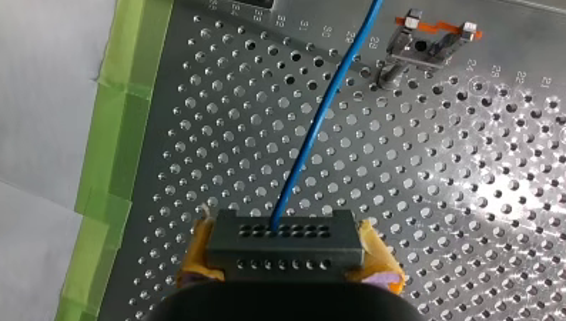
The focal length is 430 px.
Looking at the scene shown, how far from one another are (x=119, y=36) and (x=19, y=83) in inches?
4.16

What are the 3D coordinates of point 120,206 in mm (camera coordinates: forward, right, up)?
(389, -148, -42)

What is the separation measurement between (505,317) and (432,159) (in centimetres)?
14.7

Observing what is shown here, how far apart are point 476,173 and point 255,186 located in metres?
0.185

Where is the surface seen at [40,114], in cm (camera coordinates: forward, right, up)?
(39.3, -22.1, 4.2)

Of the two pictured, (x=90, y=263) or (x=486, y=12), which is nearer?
(x=486, y=12)

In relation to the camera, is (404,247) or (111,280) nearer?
(404,247)

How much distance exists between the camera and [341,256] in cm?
11.3

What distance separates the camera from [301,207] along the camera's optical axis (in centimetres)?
37.3

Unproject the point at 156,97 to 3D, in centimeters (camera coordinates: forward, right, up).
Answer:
(38.0, -11.2, 5.5)

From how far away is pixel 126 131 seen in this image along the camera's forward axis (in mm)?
384

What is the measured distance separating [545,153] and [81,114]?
1.301 feet

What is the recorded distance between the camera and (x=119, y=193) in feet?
1.273

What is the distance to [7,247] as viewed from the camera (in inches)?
16.00

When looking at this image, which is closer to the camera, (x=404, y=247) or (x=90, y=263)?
(x=404, y=247)

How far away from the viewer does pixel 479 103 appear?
0.354 meters

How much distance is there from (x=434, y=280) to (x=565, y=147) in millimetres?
150

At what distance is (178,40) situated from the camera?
37.6 cm

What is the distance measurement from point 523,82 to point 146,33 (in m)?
0.317

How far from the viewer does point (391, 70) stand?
13.30 inches

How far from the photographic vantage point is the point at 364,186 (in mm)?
366
